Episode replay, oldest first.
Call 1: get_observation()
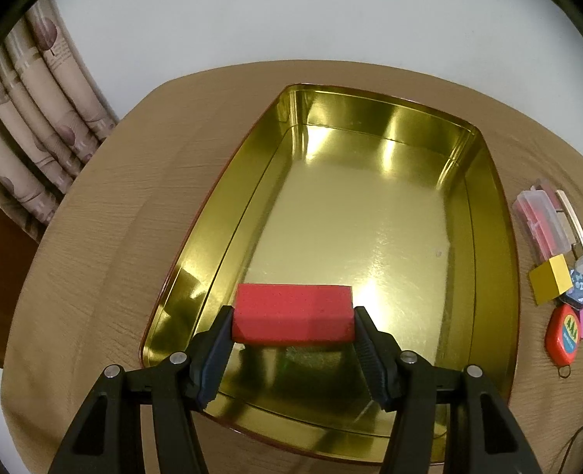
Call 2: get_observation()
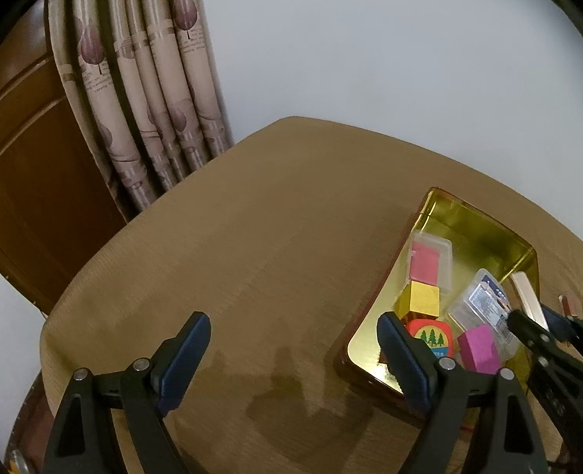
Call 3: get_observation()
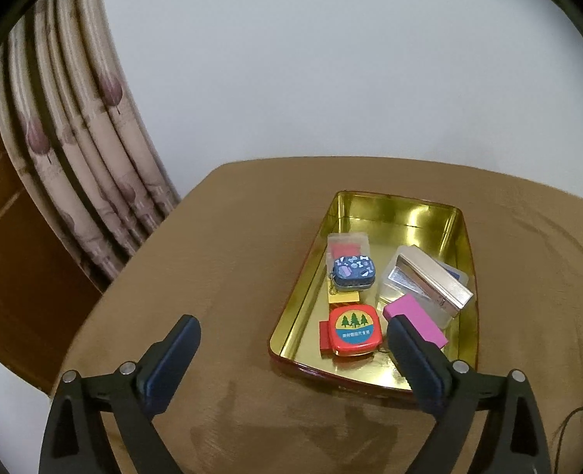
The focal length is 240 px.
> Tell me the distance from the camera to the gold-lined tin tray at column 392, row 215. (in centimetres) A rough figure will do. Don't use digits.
thirty-two centimetres
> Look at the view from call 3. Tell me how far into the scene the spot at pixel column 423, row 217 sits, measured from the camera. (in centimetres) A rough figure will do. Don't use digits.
thirty centimetres
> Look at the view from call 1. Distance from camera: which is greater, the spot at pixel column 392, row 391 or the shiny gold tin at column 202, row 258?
the shiny gold tin at column 202, row 258
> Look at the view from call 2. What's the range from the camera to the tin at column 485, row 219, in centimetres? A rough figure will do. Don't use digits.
twenty-three centimetres
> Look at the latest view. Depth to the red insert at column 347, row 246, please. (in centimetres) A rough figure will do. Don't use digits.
twenty-seven centimetres
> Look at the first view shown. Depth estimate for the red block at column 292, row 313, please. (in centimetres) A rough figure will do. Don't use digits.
eleven centimetres
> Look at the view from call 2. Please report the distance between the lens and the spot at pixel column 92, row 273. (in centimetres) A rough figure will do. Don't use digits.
twenty-six centimetres
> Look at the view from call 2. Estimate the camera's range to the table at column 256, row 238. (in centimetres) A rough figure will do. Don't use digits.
twenty-nine centimetres
